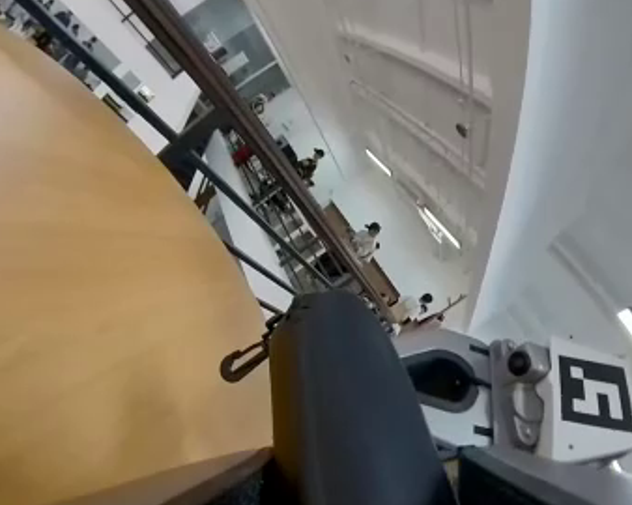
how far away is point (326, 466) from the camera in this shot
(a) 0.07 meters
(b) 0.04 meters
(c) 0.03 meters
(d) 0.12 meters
(a)
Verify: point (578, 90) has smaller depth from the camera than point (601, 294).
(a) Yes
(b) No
(a)
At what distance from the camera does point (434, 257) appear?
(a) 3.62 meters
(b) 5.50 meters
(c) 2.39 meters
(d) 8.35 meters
(b)
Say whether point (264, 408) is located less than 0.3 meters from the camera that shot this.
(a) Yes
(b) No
(b)
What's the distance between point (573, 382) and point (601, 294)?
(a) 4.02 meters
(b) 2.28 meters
(a)
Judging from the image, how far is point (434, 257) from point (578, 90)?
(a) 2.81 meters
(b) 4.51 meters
(b)
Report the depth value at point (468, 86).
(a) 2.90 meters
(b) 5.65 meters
(a)
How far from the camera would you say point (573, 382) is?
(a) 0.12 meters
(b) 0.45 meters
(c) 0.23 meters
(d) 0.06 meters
(a)
